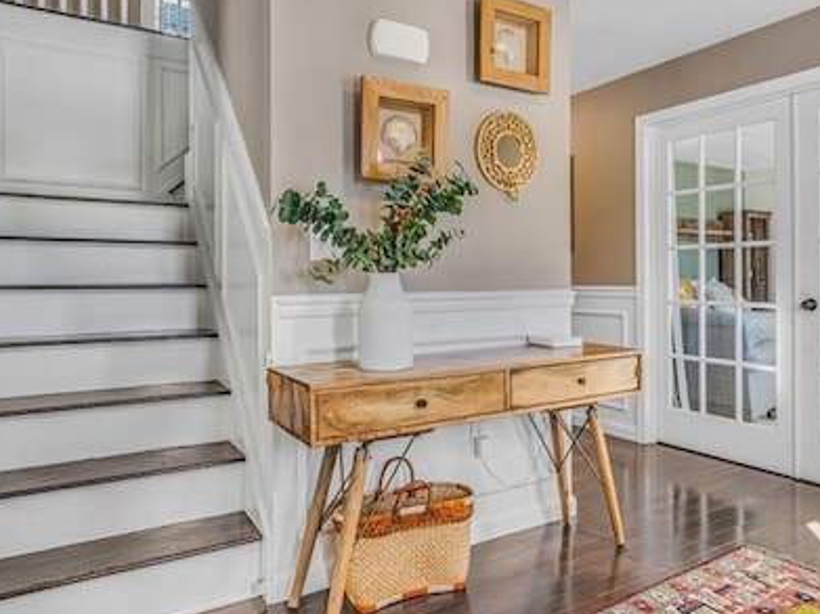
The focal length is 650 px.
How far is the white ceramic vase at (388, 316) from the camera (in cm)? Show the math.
Opposite edges: (385, 272), (385, 371)
Physical size ≈ 31.5 cm
Apparent size = 371 - 272 = 99 px
Depth = focal length · physical size / apparent size = 650 · 31.5 / 99 = 206.8 cm
